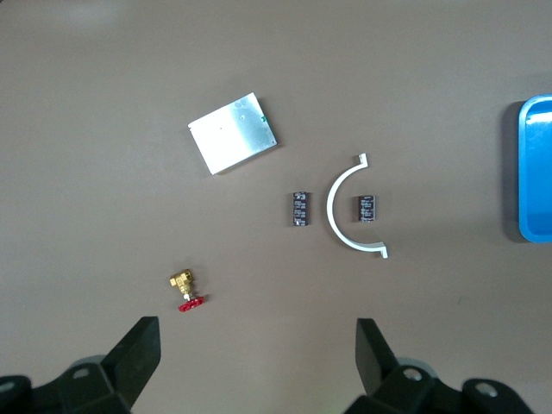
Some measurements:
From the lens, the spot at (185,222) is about 65 centimeters away.
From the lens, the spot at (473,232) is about 64 centimeters away.
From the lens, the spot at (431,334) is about 67 centimeters away.
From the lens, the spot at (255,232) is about 65 centimeters away.
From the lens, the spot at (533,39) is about 60 centimeters away.
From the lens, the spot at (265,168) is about 64 centimeters away.
